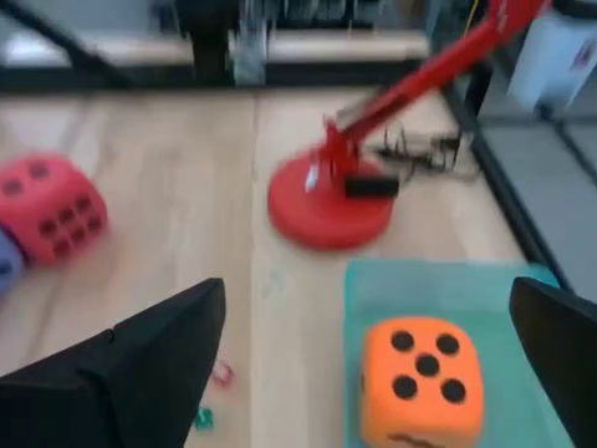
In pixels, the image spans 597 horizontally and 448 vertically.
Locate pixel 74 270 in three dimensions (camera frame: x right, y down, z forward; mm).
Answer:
(-228, 48, 427)

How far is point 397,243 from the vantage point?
44.3 centimetres

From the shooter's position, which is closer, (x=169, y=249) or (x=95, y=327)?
(x=95, y=327)

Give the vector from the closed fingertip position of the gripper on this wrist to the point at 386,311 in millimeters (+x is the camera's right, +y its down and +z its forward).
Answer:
(67, 67, 280)

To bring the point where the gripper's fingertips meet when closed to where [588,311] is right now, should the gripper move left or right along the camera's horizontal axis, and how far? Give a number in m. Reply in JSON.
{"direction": "right", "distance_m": 0.040}

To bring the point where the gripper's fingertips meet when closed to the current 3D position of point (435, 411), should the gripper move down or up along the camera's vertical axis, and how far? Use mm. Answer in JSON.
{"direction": "down", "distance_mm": 104}

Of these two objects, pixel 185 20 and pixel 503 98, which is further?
pixel 503 98

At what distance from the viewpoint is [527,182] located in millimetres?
1663

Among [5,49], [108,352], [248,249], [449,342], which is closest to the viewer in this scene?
[108,352]

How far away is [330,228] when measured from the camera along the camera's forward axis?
425 mm

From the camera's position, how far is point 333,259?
0.431 meters

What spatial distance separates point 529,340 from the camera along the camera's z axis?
0.093 m

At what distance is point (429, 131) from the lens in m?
0.569

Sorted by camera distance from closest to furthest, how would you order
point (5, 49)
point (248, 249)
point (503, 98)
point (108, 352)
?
point (108, 352), point (248, 249), point (5, 49), point (503, 98)

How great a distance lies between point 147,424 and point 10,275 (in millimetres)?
420

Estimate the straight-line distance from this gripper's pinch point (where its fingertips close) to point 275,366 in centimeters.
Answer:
27.7

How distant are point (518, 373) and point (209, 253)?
32.4cm

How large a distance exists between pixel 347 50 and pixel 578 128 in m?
1.800

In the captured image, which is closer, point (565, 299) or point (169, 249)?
point (565, 299)

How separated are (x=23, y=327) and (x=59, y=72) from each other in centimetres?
42.2

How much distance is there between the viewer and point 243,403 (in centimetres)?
34.0

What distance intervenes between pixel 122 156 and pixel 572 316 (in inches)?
21.72

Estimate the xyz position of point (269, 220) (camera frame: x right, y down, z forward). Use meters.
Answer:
(-0.033, -0.004, 0.468)

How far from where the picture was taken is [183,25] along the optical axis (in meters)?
0.576

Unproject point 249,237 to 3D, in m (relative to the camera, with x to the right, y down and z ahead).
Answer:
(-0.053, 0.014, 0.452)

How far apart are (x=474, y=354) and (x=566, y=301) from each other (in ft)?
0.733

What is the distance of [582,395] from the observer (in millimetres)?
75
